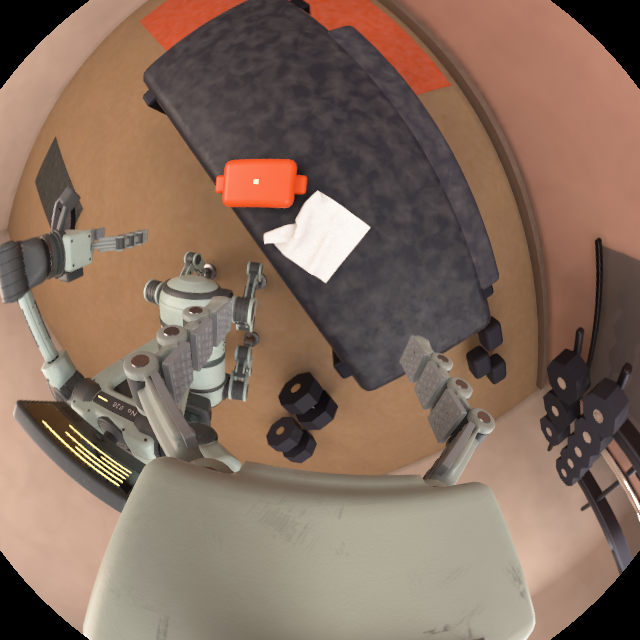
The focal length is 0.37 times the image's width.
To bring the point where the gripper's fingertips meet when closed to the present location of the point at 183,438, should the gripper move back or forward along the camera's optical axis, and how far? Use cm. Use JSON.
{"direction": "back", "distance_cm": 9.7}

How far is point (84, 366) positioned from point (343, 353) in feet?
8.358

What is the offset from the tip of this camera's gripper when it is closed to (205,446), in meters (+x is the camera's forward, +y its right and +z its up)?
(0.220, -0.218, -0.232)

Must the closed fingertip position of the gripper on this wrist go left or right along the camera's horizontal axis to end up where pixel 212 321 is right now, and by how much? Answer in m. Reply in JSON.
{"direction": "left", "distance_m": 0.059}

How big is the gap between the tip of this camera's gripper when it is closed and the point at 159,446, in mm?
469

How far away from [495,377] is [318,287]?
1.368 m

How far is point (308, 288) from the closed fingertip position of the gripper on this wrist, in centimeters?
52.4

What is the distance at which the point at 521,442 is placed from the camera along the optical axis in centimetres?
135.8

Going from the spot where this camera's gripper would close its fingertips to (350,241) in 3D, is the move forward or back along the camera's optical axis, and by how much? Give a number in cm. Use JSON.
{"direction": "forward", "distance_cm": 45.6}

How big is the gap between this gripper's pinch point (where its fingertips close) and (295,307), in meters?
1.099

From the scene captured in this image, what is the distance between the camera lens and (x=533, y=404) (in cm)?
152.2

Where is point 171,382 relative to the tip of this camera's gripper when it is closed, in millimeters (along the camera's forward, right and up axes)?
(-71, -59, -17)

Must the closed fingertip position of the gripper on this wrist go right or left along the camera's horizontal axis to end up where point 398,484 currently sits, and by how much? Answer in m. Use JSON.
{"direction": "right", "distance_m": 0.017}

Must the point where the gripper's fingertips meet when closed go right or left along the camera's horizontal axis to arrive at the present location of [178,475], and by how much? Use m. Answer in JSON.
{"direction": "left", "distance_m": 0.026}

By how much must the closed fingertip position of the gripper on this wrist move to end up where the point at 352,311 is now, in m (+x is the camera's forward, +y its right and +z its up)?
(0.544, 0.094, 0.033)

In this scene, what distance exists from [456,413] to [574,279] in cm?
158.5

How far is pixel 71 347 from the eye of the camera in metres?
1.406

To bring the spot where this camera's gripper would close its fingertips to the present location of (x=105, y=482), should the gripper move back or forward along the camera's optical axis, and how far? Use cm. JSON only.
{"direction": "forward", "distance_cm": 3.2}

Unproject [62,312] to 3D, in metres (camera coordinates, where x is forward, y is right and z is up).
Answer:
(1.245, -2.353, 0.069)

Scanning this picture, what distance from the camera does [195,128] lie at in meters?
0.451
